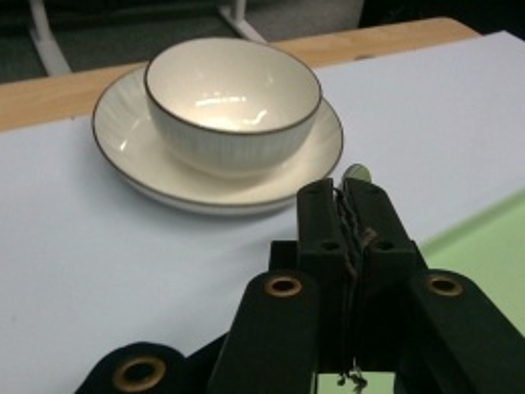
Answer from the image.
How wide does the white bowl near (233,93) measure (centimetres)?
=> The white bowl near (233,93): about 10.8 centimetres.
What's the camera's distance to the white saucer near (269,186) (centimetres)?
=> Around 31.4 centimetres.
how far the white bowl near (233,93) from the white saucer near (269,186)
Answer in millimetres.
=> They're about 79 millimetres apart.
